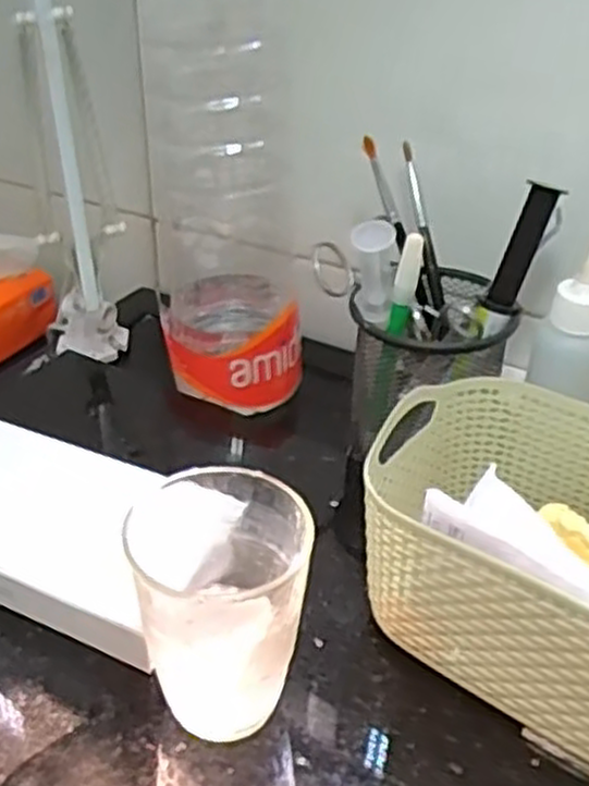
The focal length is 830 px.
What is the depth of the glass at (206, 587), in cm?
32.1
